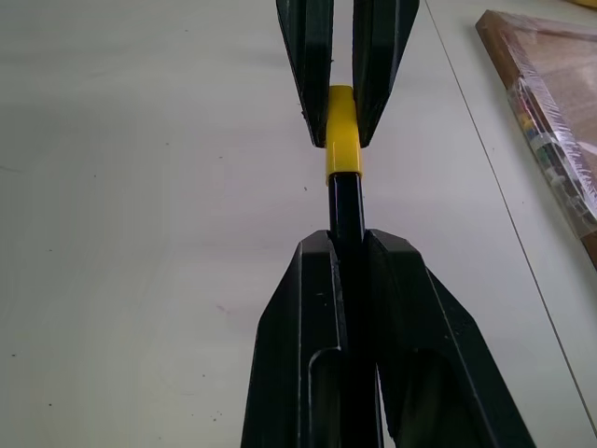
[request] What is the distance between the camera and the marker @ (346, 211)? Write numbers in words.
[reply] nine centimetres
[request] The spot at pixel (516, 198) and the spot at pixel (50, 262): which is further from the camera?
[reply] the spot at pixel (516, 198)
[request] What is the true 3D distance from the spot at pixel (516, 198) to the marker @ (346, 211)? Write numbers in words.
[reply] twenty-four centimetres
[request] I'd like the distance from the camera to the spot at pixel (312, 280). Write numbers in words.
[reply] seven centimetres
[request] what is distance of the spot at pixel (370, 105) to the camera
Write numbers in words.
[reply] ten centimetres
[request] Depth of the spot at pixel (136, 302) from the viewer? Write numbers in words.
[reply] seventeen centimetres
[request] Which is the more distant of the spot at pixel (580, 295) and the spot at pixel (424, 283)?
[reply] the spot at pixel (580, 295)
